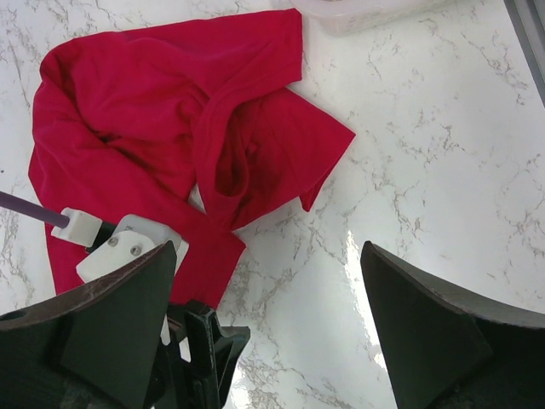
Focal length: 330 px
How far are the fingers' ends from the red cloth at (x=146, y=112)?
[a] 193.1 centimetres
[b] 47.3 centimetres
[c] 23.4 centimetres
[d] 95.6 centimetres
[c] 23.4 centimetres
